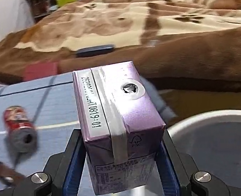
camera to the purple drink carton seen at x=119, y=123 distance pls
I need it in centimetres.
Close to 9 centimetres.
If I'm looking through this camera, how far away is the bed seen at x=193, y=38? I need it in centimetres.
I'd estimate 65 centimetres.
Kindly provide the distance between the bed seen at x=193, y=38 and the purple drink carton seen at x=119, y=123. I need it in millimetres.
It's about 635 millimetres.
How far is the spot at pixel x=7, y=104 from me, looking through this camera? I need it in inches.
I'd estimate 19 inches.
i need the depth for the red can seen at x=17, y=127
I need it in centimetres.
Roughly 31 centimetres.
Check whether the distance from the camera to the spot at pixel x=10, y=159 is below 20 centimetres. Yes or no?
No.
